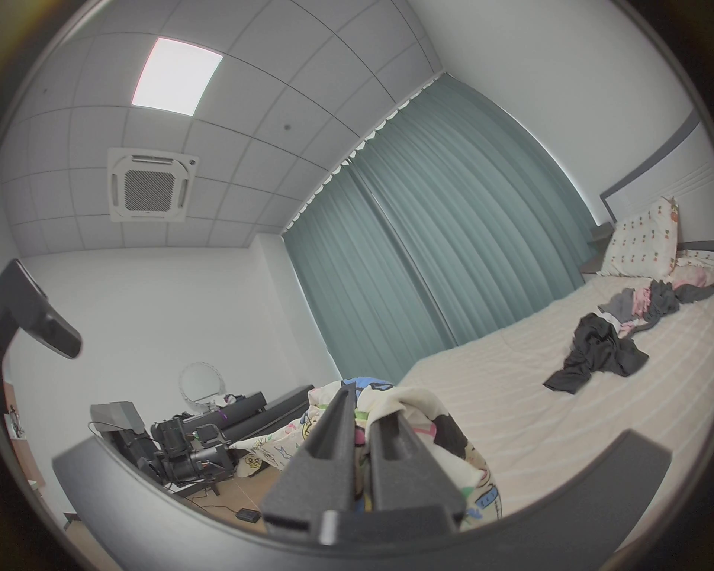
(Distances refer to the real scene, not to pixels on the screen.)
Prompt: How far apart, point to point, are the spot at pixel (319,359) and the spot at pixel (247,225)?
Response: Roughly 7.3 feet.

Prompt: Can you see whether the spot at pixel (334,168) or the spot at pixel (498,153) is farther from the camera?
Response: The spot at pixel (334,168).

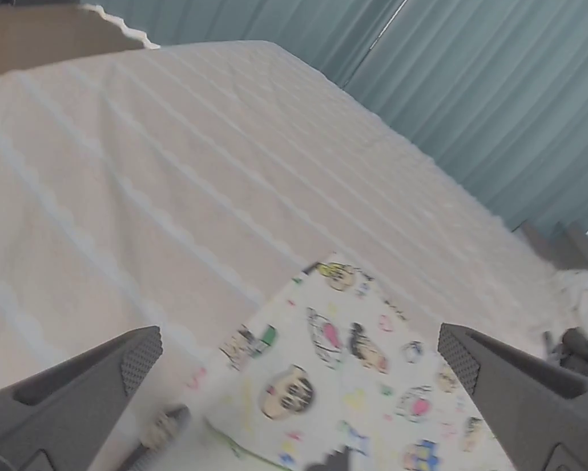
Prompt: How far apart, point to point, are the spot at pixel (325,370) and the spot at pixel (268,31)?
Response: Roughly 4.6 feet.

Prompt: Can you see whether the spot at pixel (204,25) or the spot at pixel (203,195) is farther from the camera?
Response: The spot at pixel (204,25).

